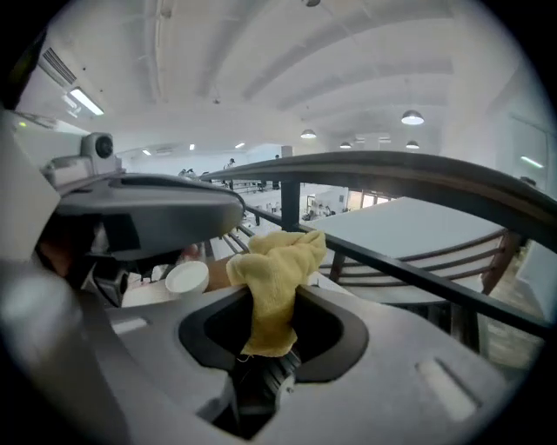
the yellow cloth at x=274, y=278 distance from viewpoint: 82 mm
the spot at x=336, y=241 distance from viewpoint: 370 mm
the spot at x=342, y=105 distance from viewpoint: 3050 mm
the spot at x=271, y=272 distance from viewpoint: 83 mm
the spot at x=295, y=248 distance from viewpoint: 100 mm
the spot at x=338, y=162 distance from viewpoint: 256 mm
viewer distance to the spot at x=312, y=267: 101 mm
